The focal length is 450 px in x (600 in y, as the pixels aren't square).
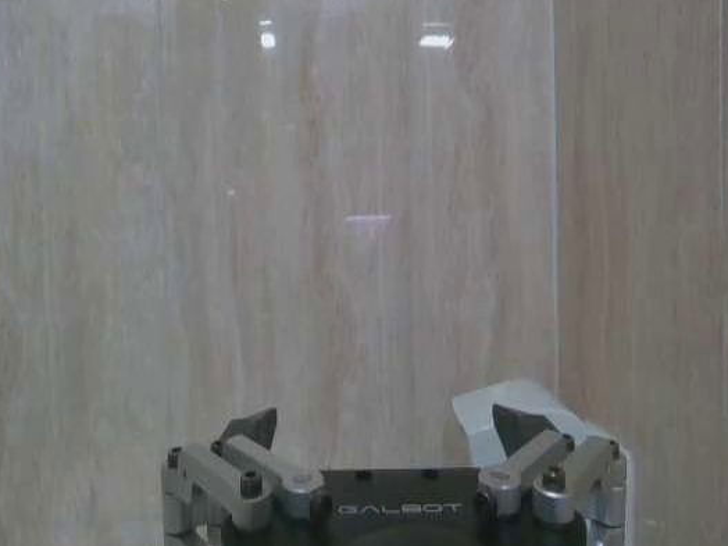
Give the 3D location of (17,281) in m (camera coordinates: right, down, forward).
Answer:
(-0.409, 0.007, 0.530)

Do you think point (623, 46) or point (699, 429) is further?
point (623, 46)

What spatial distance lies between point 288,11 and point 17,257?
389 millimetres

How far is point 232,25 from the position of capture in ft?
1.776

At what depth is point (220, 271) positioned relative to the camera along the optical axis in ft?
1.748

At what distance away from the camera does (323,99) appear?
53.9 cm

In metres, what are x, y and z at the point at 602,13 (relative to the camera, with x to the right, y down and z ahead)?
(0.250, -0.204, 0.467)

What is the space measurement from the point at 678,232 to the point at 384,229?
0.950ft

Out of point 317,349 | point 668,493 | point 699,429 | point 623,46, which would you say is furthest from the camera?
point 317,349

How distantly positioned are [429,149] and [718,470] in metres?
0.358

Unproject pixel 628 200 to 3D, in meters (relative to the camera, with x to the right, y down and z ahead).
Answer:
(0.259, -0.053, 0.434)

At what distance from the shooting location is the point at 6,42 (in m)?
0.535

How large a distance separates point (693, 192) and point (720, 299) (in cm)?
6.6

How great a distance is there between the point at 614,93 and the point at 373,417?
1.193ft

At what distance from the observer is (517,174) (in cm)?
53.4

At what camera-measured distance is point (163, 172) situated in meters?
0.537

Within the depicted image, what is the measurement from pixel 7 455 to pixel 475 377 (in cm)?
55.1

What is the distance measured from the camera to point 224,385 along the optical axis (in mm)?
527

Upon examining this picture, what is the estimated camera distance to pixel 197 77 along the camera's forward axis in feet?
1.769

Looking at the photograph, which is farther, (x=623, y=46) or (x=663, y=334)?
(x=623, y=46)

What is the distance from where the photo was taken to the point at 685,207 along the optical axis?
1.170 ft

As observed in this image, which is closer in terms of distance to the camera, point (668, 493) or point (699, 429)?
point (699, 429)

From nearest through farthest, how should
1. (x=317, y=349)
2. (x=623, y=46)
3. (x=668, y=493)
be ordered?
1. (x=668, y=493)
2. (x=623, y=46)
3. (x=317, y=349)
